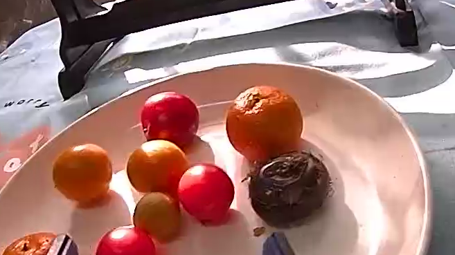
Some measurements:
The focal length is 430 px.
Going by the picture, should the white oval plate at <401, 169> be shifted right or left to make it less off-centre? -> Left.
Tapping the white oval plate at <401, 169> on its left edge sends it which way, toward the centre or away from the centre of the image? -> Away from the centre.
